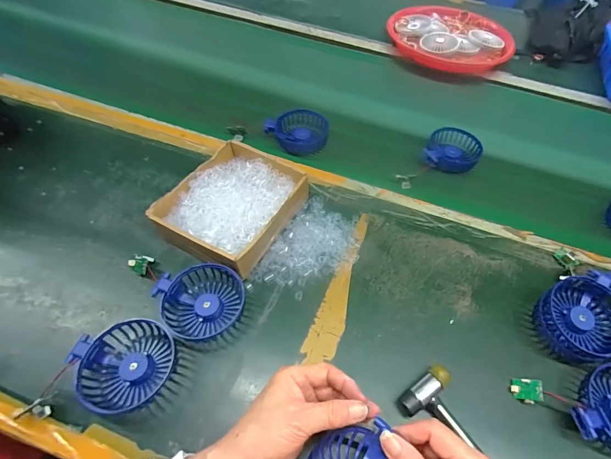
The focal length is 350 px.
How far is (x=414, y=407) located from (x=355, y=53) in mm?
708

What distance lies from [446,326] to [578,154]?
0.545m

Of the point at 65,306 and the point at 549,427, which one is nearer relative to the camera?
the point at 549,427

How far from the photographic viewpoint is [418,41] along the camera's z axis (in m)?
0.762

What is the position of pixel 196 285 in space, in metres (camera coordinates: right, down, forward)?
(-0.131, 0.069, 0.447)

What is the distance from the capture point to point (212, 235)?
0.434 metres

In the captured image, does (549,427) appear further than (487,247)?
No

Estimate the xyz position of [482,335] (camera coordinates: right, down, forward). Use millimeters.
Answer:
(215, 129, 398)

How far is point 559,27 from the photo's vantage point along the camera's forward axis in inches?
28.47

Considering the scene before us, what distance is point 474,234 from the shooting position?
1.552 ft

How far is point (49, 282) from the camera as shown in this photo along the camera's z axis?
0.471 m

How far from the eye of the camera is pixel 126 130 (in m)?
0.613

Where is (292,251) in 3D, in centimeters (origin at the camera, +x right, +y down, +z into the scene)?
(-1.5, 2.9, 46.0)

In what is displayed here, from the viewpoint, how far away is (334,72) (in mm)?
749

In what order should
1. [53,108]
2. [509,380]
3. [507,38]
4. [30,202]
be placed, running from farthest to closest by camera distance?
[507,38]
[53,108]
[30,202]
[509,380]

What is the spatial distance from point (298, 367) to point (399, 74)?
65.6cm

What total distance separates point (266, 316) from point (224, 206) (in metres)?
0.149

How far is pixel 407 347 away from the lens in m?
0.397

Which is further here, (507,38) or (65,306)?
(507,38)

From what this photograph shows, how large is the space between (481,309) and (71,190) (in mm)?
590

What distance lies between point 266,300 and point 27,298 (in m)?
0.284

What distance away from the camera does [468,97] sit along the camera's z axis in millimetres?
702

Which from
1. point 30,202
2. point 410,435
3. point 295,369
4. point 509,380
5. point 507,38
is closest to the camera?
point 410,435
